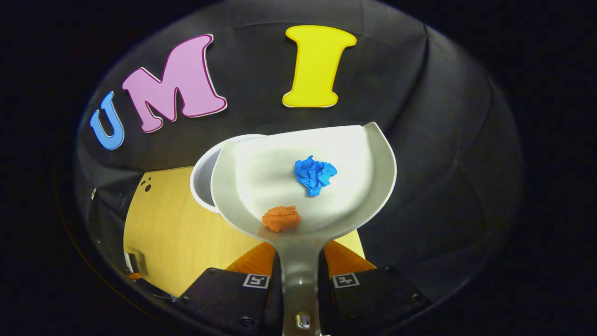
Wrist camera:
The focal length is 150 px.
The surface at 356,83 is at a depth of 33.1 centimeters.
The surface at 365,140 has a depth from the camera of 16.6 centimeters.
Measured from the camera, the bin located at 202,179 is 29.8 centimeters away.
